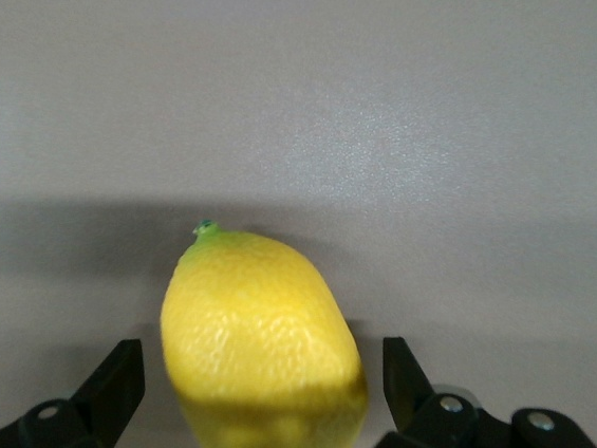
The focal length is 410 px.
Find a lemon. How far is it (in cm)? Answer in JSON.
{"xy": [263, 362], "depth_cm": 11.5}
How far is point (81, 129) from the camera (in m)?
0.159
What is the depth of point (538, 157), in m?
0.166
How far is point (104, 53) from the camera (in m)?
0.158
